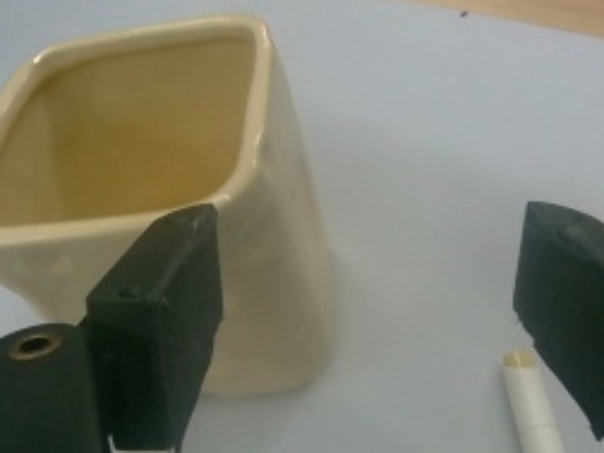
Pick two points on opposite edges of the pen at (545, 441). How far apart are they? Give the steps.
True span ≈ 1.3 cm
Edges: (522, 447), (559, 438)
Span in the image = sqrt((559 - 522)^2 + (447 - 438)^2) = 38 px
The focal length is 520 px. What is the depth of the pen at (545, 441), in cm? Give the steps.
Distance = focal length * true span / span in the image = 520 * 1.3 / 38 = 17.8 cm
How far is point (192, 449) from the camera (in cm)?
19.3
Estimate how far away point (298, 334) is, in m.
0.168
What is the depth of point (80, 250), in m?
0.117
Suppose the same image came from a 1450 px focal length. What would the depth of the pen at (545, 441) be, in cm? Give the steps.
Distance = focal length * true span / span in the image = 1450 * 1.3 / 38 = 49.6 cm
